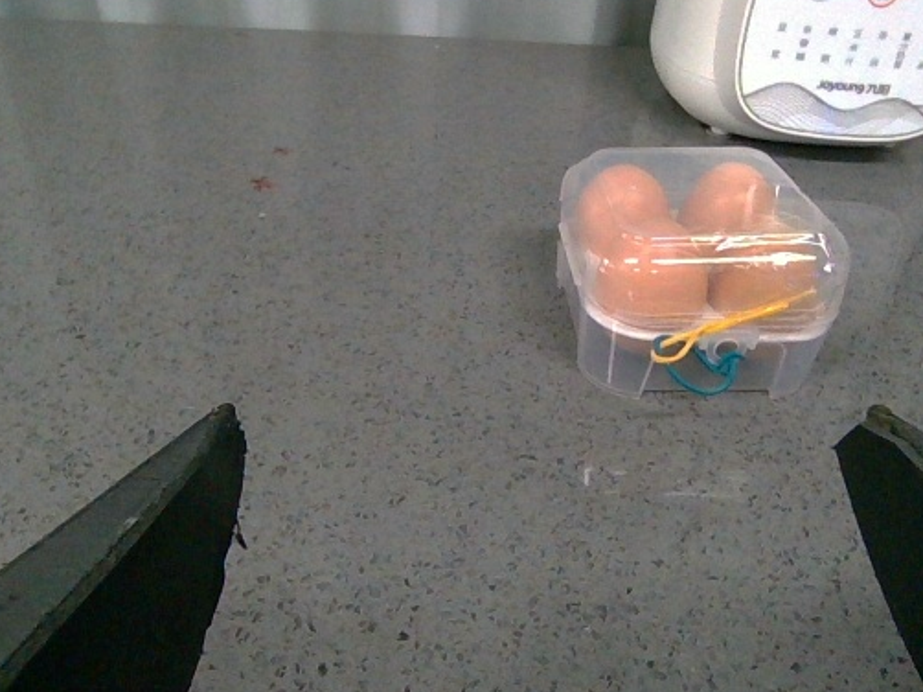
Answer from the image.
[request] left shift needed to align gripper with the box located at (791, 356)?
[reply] no
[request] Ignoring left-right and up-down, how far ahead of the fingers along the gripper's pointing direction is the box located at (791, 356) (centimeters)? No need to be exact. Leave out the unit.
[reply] 14
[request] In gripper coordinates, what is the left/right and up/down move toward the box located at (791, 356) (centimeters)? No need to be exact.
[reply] right: 11 and down: 9
